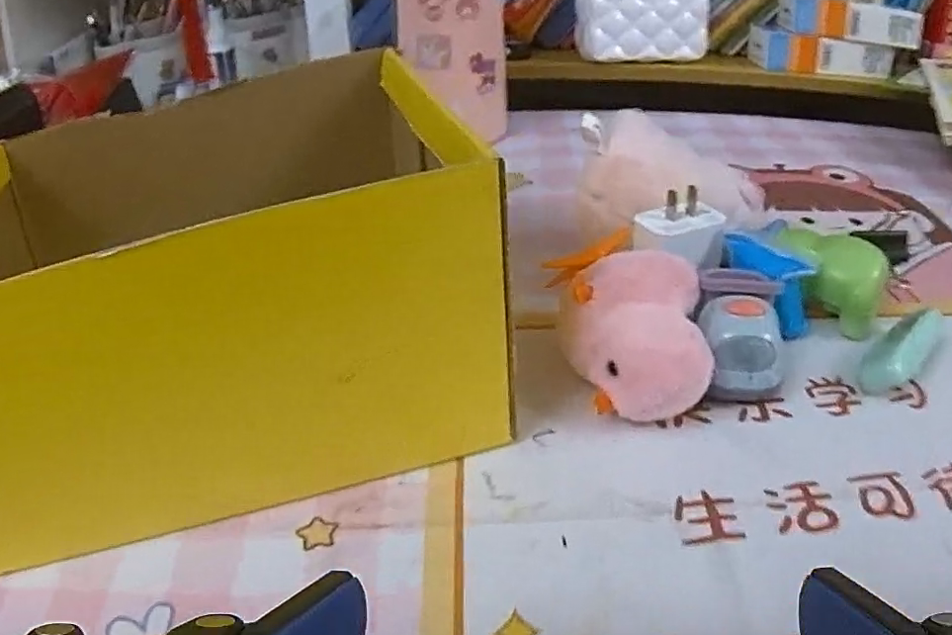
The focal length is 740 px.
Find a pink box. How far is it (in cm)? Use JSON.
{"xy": [455, 26], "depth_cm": 49.7}
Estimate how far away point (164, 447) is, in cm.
22.6
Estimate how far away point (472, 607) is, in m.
0.232
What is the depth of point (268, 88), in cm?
35.3
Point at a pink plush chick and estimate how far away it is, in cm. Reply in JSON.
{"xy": [642, 340], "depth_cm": 28.0}
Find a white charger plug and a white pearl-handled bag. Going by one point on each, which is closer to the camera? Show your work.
White charger plug: pixel (678, 227), depth ≈ 34.0 cm
White pearl-handled bag: pixel (644, 15), depth ≈ 61.9 cm
Compare the depths: 34.0 < 61.9
Closer: white charger plug
